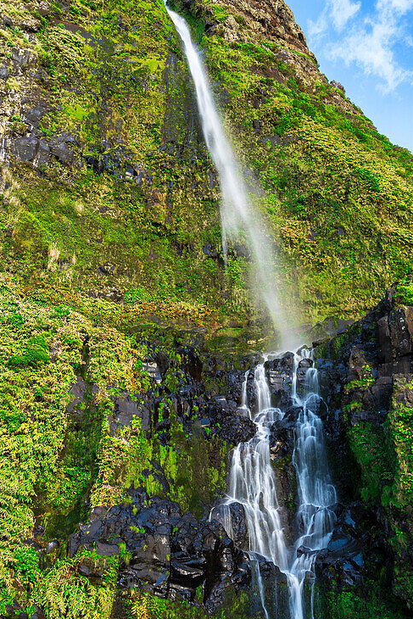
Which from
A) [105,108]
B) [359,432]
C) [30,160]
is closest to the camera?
[359,432]

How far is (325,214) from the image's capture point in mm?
27997

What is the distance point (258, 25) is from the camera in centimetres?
4179

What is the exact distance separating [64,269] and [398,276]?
16773 mm

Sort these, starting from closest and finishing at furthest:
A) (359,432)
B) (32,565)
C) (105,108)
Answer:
(32,565)
(359,432)
(105,108)

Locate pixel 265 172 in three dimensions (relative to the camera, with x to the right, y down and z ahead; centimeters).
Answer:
(382, -875, 3104)

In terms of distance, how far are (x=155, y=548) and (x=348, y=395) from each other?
25.0ft

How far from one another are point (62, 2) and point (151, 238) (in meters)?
17.8

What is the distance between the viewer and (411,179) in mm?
28635

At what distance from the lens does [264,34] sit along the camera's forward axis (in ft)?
136

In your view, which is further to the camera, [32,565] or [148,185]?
[148,185]

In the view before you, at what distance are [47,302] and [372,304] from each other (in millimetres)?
16122

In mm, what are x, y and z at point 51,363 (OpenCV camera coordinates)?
(-5048, 1794, 15301)

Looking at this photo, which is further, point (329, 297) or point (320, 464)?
point (329, 297)

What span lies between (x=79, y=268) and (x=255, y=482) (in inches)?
524

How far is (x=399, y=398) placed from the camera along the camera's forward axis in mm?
13077

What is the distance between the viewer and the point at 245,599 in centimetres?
1227

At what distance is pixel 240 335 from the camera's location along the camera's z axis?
2354 centimetres

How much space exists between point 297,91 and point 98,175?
17942 mm

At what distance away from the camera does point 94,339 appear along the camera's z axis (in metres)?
17.1

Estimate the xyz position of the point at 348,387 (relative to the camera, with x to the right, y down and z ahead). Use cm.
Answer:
(469, 257, 1509)

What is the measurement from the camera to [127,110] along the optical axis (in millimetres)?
30238

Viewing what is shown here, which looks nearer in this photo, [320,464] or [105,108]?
[320,464]
